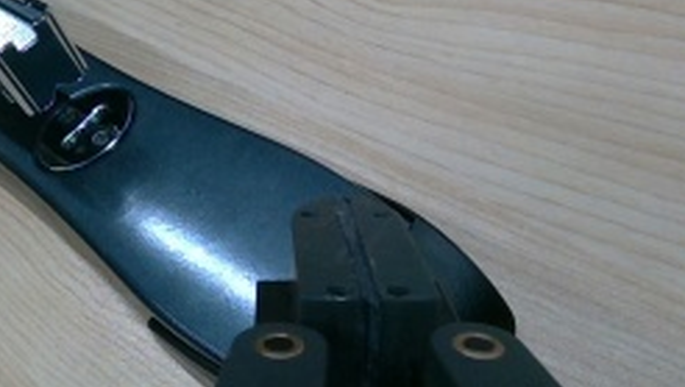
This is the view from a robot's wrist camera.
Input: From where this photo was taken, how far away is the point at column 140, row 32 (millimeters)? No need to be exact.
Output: 191 millimeters
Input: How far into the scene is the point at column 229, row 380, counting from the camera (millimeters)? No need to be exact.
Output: 63 millimeters
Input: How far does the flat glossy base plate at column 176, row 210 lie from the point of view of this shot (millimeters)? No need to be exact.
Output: 132 millimeters
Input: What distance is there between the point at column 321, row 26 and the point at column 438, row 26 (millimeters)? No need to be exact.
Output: 34 millimeters
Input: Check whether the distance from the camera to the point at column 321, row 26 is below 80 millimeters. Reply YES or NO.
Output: NO
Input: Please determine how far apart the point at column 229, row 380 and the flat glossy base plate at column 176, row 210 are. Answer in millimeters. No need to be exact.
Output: 75 millimeters
